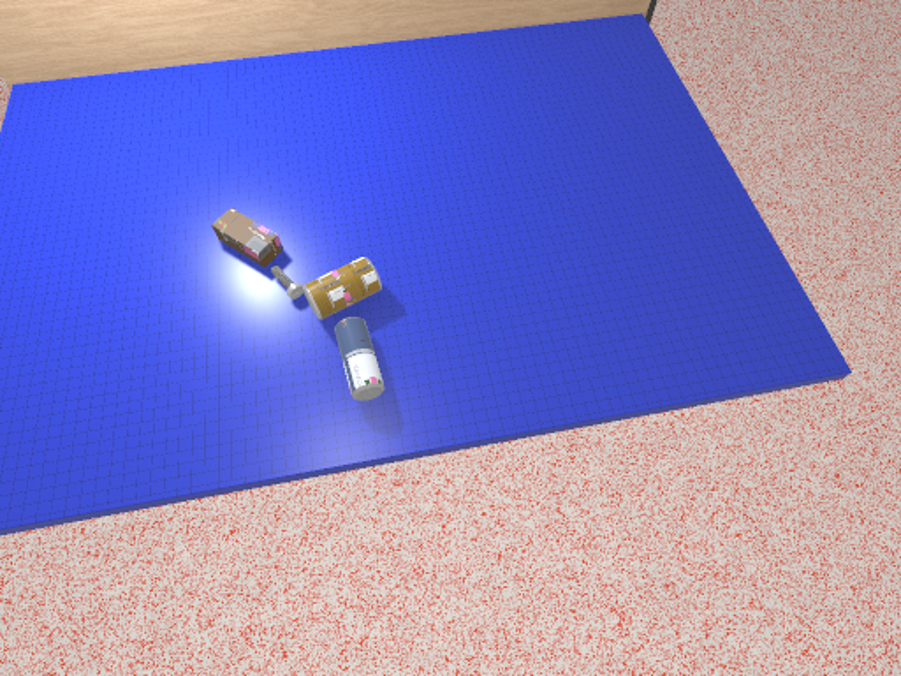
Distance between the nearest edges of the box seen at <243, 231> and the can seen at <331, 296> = 111mm
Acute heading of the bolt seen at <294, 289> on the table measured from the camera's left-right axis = 47°
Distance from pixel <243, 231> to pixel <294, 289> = 156mm
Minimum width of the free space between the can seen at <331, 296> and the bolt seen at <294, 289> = 15mm
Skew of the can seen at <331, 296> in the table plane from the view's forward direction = 57°
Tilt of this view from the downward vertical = 29°
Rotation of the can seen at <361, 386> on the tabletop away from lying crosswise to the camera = 72°
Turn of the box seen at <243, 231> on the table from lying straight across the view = 34°
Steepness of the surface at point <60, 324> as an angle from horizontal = 0°
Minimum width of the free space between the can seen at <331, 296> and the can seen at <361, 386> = 29mm
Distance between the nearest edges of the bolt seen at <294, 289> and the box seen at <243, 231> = 25mm
